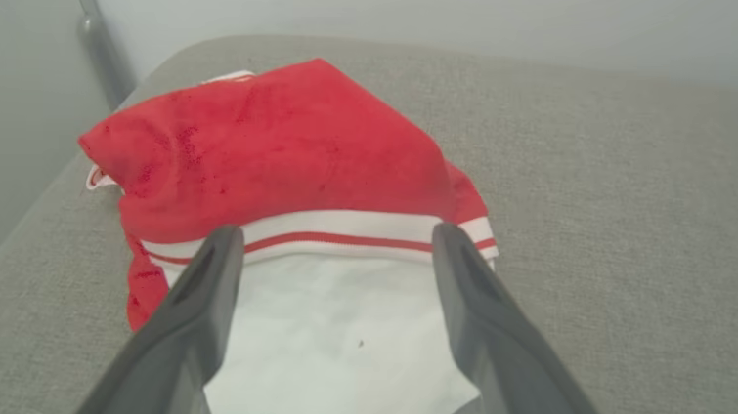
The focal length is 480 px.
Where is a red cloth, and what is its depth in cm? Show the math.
Location: (280, 143)
Opposite edges: (121, 218), (431, 139)
Apparent span = sqrt((431 - 121)^2 + (218 - 139)^2) = 320 px
True span: about 12.1 cm
Depth = focal length * true span / apparent span = 480 * 12.1 / 320 = 18.1 cm
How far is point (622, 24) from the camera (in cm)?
53.5
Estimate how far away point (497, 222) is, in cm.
26.6
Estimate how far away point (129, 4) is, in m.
0.657
